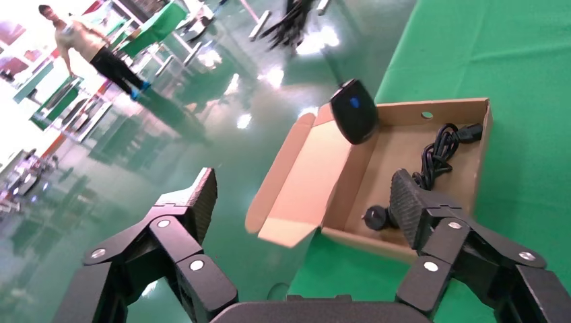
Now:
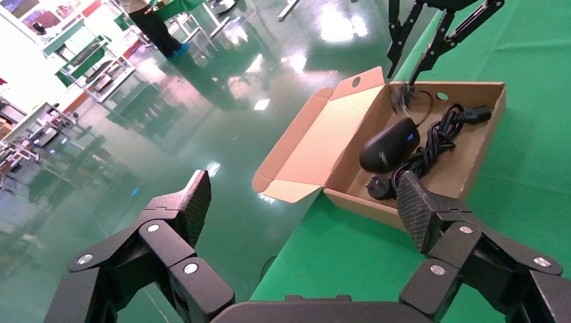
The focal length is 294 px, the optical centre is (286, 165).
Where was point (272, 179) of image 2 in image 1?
[265, 217]
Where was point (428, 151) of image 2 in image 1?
[424, 176]
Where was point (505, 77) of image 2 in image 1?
[485, 90]
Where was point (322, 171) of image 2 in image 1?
[316, 208]
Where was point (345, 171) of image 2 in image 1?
[340, 207]
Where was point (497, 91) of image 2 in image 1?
[483, 108]
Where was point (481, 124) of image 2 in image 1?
[476, 143]
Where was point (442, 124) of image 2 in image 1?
[436, 146]
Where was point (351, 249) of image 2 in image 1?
[358, 290]
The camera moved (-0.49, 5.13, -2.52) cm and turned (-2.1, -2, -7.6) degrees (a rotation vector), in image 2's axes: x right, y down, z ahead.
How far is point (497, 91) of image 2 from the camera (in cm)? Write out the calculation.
In image 1: (483, 108)
Lens distortion: small
Without the rotation = (483, 108) rotated by (2.1, 2, 7.6) degrees = (506, 123)
Parallax in y = 123 - 91 = 32 px
Pixels from centre = 123 - 165 = -42 px
Depth = (focal length * move down - pixels from centre * move ahead) / parallax = (294 * 5.13 - (-42) * (-2.52)) / 32 = (1508.22 - 105.84) / 32 = 1402.38 / 32 = 43.8 cm
